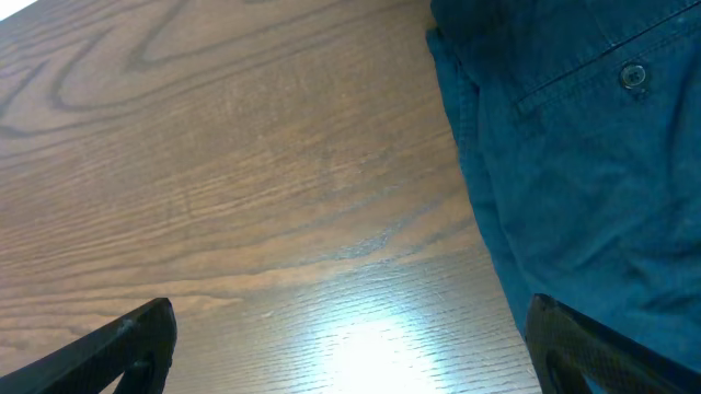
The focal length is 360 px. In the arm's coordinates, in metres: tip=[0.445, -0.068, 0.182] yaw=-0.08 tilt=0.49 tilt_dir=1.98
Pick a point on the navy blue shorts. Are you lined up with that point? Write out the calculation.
Navy blue shorts: pixel (571, 72)
Going straight down, the gripper lands at: (407, 241)
Error right in the image ≈ 0.108 m
Error up in the image ≈ 0.117 m
Image right, in the arm's axes = (cos(yaw), sin(yaw)) = (cos(-0.08), sin(-0.08)) = (0.997, -0.080)
Image up, in the arm's axes = (-sin(yaw), cos(yaw)) = (0.080, 0.997)
Move = error right · image right + error up · image up = 0.108 · (0.997, -0.080) + 0.117 · (0.080, 0.997) = (0.117, 0.108) m
Target = tip + move = (0.445, -0.068) + (0.117, 0.108) = (0.562, 0.040) m
Distance to move = √(0.117² + 0.108²) = 0.159 m
Lined up (within 0.02 m)? 0.159 ≥ 0.02, so no
